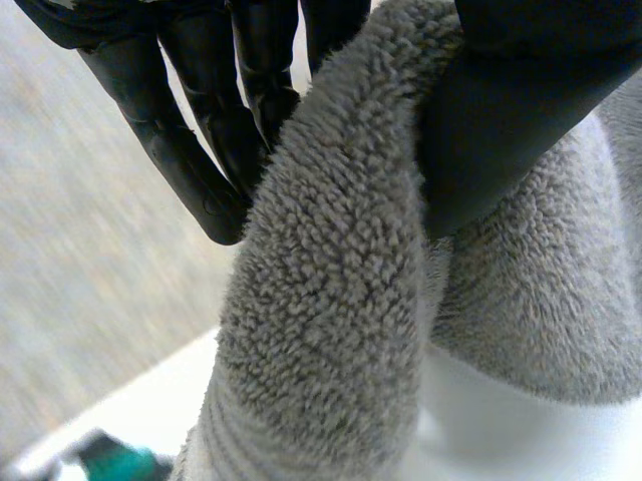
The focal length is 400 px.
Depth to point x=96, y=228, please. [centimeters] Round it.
54cm.
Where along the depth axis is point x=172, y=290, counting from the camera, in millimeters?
595mm.
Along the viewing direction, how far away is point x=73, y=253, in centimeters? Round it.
54cm.
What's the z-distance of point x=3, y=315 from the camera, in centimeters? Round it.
52cm.
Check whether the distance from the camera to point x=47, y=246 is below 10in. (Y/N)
N.
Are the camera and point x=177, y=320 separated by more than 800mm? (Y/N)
N.
